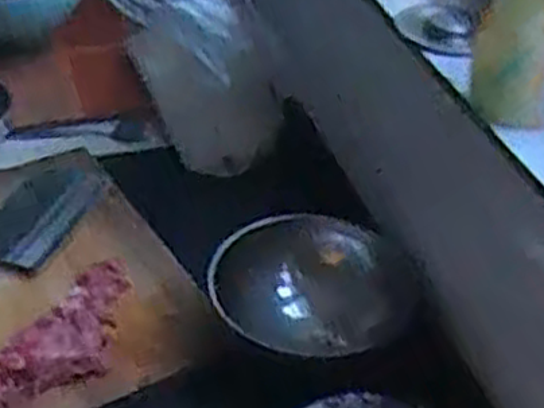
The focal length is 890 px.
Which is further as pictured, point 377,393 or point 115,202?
point 115,202

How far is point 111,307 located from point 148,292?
37 millimetres

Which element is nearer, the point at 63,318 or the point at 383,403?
the point at 383,403

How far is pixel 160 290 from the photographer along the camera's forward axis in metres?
0.812

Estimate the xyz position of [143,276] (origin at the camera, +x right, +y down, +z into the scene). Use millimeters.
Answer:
(-120, 68, 825)

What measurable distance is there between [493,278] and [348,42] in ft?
1.207

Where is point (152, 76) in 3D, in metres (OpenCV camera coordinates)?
(-0.143, -0.153, 1.065)

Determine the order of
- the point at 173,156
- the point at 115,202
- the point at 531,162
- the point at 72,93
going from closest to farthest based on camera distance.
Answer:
the point at 531,162 → the point at 115,202 → the point at 173,156 → the point at 72,93

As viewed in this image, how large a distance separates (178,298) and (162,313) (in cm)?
2.1

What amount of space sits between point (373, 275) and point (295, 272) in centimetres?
7.0

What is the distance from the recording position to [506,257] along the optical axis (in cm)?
68.9

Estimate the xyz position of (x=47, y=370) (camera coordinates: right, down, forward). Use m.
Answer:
(-0.186, 0.139, 0.732)

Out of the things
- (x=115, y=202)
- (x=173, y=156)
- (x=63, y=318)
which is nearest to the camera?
(x=63, y=318)

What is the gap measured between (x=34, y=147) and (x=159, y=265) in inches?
11.55

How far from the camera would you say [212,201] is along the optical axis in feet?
3.497

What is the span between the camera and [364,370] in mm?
705

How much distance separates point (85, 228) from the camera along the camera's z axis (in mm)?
880

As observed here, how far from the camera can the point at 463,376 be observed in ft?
2.244

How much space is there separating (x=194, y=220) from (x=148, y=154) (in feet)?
0.320

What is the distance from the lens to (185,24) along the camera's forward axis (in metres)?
0.994

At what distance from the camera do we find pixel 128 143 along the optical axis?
103.5 centimetres

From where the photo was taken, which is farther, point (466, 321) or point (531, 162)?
point (466, 321)

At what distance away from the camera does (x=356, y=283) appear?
806 mm
